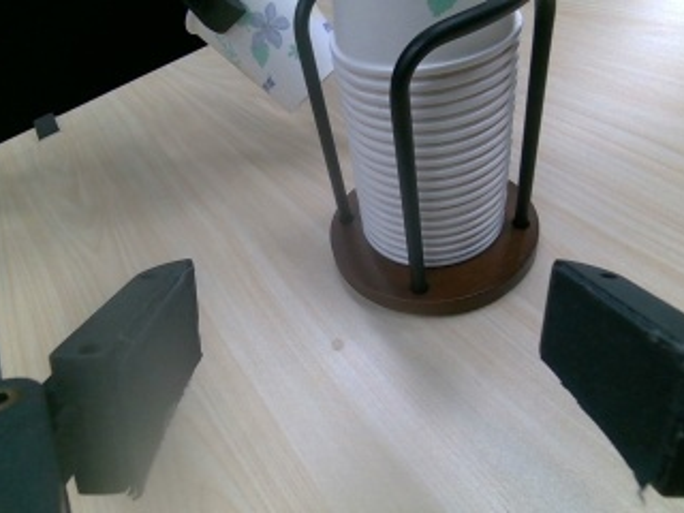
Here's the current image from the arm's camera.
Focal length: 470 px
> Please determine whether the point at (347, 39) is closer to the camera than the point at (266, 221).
Yes.
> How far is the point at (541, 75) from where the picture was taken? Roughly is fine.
176 mm.
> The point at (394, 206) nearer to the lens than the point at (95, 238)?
Yes.
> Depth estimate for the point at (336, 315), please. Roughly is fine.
229 mm.
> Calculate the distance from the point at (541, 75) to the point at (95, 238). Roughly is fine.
280 mm.
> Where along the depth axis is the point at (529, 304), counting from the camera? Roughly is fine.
214 mm.
